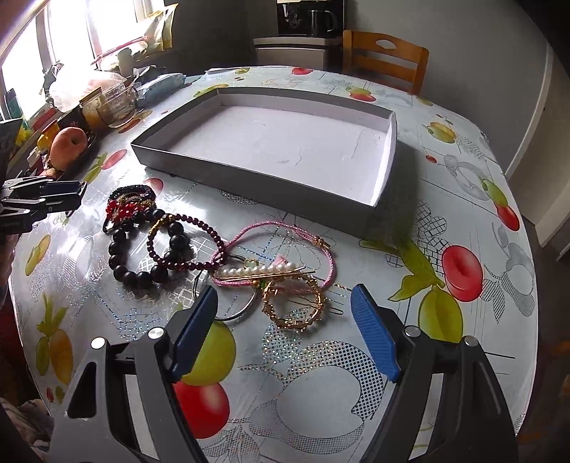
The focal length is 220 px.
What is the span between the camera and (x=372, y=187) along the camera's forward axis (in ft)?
0.641

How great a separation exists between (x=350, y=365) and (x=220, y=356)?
0.268 ft

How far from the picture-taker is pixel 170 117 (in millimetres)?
263

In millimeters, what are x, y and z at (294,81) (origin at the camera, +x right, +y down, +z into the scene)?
(28, -345, 411)

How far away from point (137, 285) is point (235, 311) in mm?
86

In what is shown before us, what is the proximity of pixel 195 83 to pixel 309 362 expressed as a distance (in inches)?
27.43

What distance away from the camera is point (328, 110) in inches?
10.72

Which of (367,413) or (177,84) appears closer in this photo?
(367,413)

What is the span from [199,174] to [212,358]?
0.535ft

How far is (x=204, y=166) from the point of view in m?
0.184

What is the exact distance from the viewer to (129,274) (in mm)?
142

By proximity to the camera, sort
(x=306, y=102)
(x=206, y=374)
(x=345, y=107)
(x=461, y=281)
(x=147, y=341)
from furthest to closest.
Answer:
(x=306, y=102) → (x=345, y=107) → (x=461, y=281) → (x=206, y=374) → (x=147, y=341)

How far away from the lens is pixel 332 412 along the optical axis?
95 millimetres

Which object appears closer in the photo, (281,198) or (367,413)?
(367,413)

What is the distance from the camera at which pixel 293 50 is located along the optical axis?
2.589 ft

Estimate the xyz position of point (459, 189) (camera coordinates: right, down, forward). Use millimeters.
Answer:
(213, -53, 195)

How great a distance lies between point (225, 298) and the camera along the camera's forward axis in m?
0.144

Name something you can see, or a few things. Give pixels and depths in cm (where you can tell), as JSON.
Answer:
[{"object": "pink braided cord", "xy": [269, 224]}, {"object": "peach-coloured apple", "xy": [68, 146]}, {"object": "gold beaded hoop", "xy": [294, 303]}, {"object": "pearl hair clip", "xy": [258, 271], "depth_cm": 14.0}]
